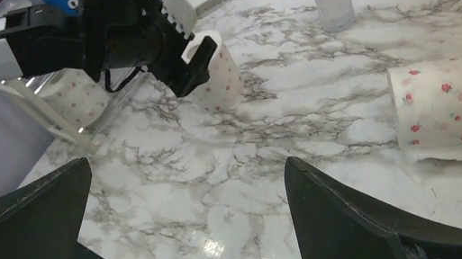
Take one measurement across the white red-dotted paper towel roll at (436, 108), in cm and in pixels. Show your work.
Physical size ≈ 11.6 cm
Opposite edges: (436, 61), (436, 157)
Size in pixels = 157 - 61 = 96 px
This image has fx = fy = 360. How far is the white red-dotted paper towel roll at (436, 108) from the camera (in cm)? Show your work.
Depth = focal length × physical size / size in pixels = 360 × 11.6 / 96 = 43.5 cm
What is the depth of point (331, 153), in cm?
52.5
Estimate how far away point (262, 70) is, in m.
0.71
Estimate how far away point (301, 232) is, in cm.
12.4
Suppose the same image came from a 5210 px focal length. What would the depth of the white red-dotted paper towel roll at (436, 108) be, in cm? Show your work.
Depth = focal length × physical size / size in pixels = 5210 × 11.6 / 96 = 629.5 cm
